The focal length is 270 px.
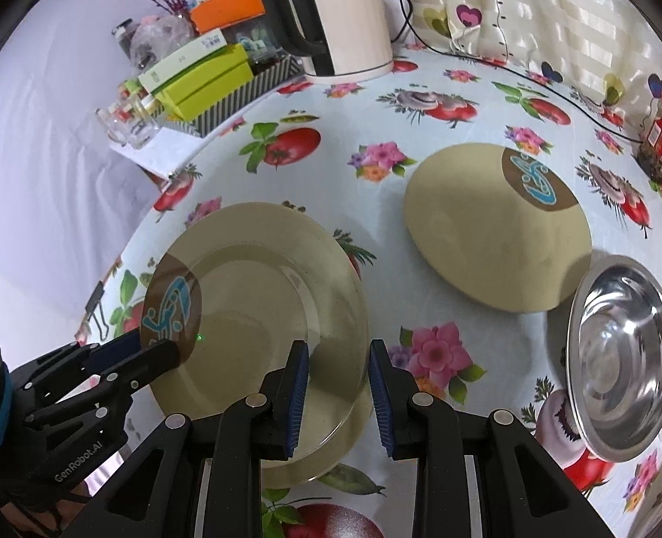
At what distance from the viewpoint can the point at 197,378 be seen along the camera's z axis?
0.451ft

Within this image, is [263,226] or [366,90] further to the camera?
[366,90]

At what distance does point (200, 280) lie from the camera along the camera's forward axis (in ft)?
0.51

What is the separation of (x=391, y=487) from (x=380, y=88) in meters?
0.41

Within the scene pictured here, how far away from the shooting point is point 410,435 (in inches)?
2.51

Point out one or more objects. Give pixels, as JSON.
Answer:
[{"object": "steel bowl", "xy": [620, 357]}, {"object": "white kettle", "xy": [348, 29]}]

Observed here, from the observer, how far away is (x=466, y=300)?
15.4 centimetres

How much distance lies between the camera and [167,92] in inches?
11.56

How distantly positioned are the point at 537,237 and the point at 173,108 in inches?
20.63

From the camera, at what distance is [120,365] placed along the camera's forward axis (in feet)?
0.35

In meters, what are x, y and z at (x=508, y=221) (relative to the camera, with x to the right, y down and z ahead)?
(0.129, -0.036, 0.164)

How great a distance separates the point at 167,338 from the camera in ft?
0.47

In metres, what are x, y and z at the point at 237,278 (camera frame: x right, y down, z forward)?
(-0.055, 0.006, 0.151)

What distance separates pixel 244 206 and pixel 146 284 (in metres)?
0.17

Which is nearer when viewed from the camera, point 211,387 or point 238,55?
point 211,387

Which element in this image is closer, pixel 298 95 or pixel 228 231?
pixel 228 231

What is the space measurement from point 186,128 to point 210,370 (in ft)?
1.29

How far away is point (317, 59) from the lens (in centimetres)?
29.5
